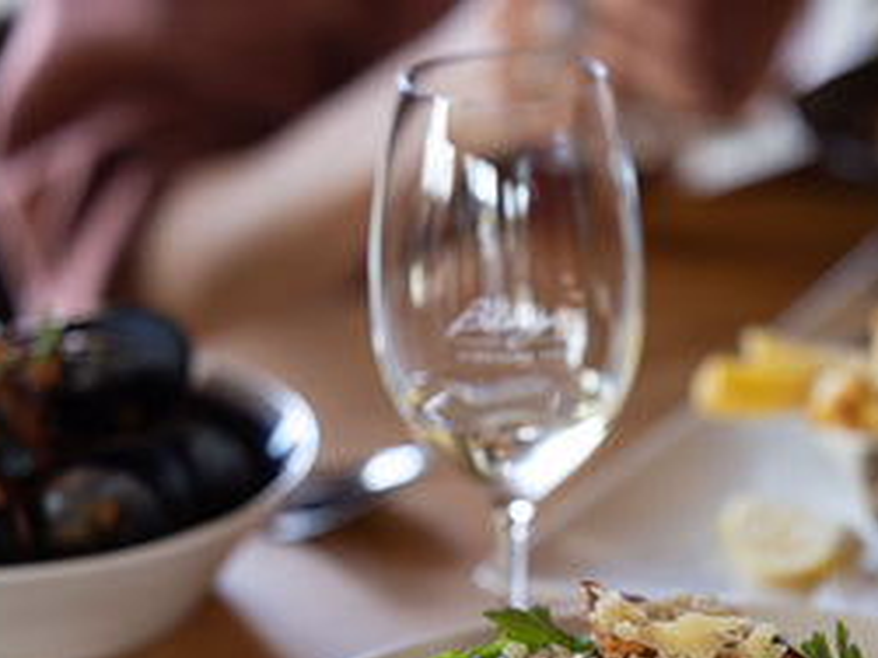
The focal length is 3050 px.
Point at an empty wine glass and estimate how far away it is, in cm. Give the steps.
Location: (508, 274)
Edges: (501, 57), (515, 603)
Span in pixels = sqrt((515 - 501)**2 + (603 - 57)**2) = 546 px
Actual span ~ 16.1 cm
Depth = focal length * actual span / span in pixels = 3050 * 16.1 / 546 = 89.9 cm
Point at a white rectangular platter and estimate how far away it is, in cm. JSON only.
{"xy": [792, 470], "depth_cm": 113.7}
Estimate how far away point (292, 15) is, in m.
1.723
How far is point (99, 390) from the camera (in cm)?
99.1
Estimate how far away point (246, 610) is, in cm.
100.3
